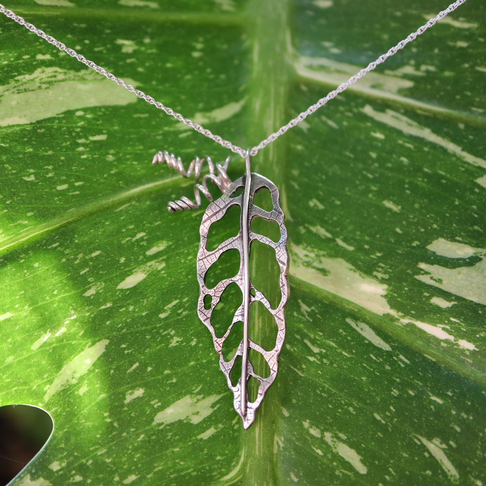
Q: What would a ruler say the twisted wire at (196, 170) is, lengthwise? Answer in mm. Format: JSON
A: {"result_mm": 17}
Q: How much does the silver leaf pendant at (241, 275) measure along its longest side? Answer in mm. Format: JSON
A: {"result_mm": 52}
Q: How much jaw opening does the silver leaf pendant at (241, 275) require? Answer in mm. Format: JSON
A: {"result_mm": 18}
